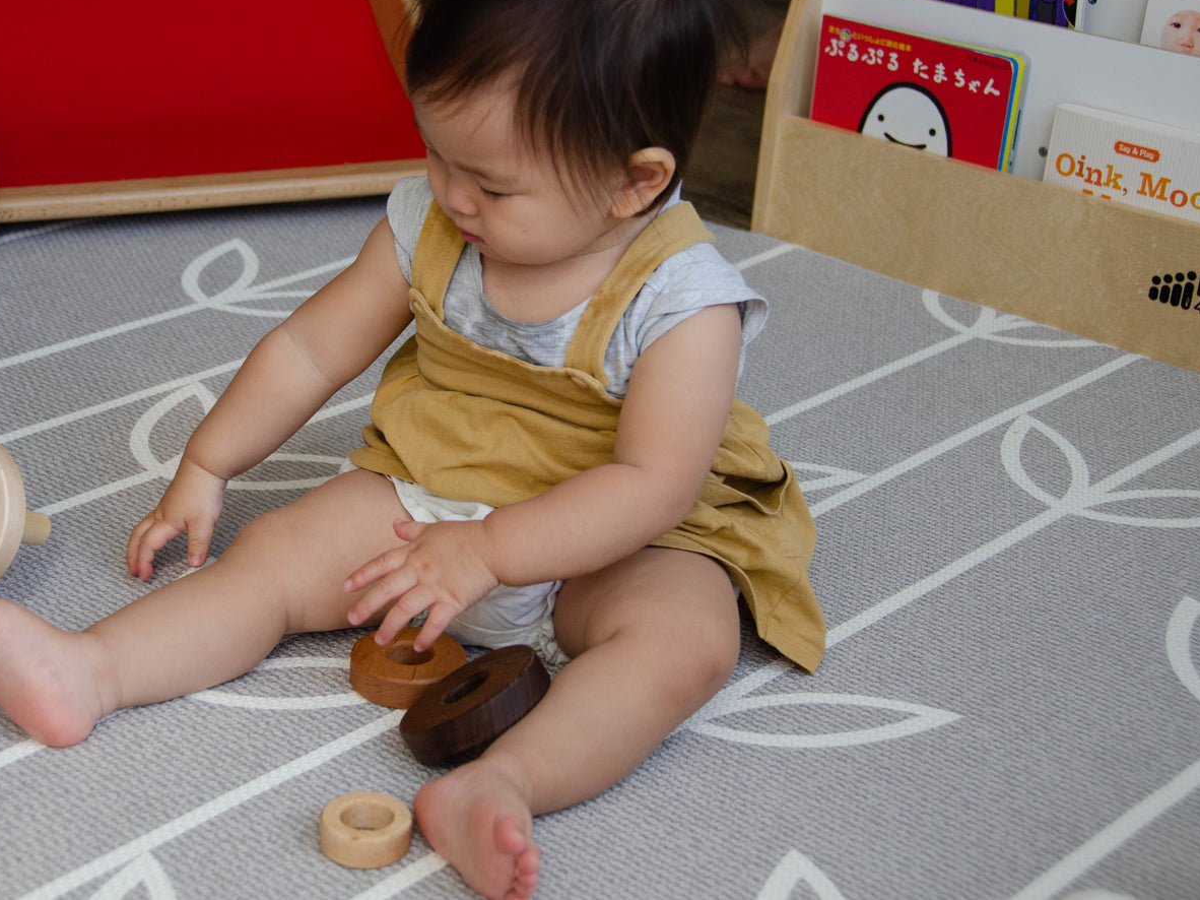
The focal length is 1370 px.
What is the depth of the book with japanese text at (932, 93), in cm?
123.5
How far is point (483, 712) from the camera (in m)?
0.647
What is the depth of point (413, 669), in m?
0.708
